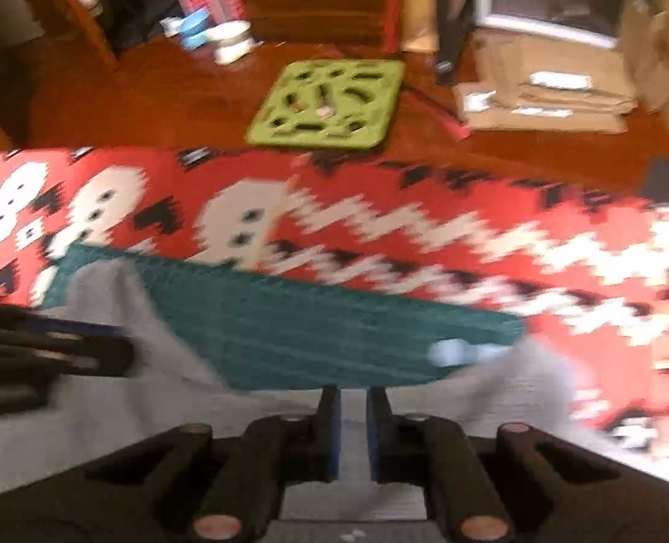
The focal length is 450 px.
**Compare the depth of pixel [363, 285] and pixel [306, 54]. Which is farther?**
Pixel [306, 54].

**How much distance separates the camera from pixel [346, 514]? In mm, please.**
153 millimetres.

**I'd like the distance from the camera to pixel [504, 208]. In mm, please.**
241 millimetres.

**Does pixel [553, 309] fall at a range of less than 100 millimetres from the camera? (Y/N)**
N.

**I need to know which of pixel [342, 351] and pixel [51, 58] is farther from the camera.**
Pixel [51, 58].

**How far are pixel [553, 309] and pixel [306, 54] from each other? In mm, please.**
1202 millimetres.

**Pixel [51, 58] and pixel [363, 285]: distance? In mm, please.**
2328 millimetres.

